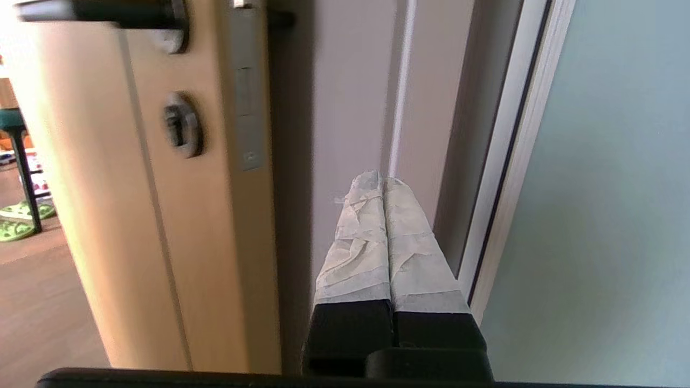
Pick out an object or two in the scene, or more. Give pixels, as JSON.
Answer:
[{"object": "light wooden room door", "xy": [108, 188]}]

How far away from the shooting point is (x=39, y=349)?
124.2 centimetres

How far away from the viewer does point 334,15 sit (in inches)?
12.44

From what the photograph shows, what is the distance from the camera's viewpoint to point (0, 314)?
137.0 cm

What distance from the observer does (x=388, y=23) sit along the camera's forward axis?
0.948 ft

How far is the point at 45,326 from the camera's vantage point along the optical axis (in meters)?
1.338

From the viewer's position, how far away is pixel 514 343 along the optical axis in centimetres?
36.9

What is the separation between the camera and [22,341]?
126.8cm
